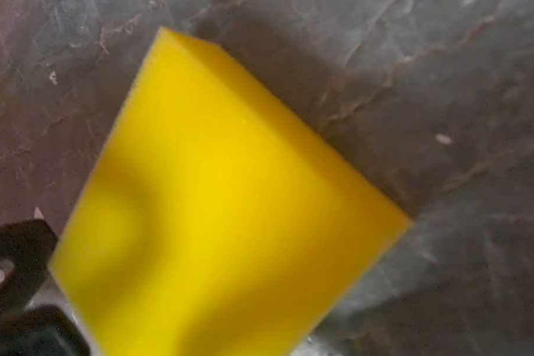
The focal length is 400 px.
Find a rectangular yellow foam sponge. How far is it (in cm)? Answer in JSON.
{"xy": [226, 228], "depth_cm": 9.1}
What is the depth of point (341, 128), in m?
0.100
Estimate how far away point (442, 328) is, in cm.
9.1
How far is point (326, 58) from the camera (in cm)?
10.1
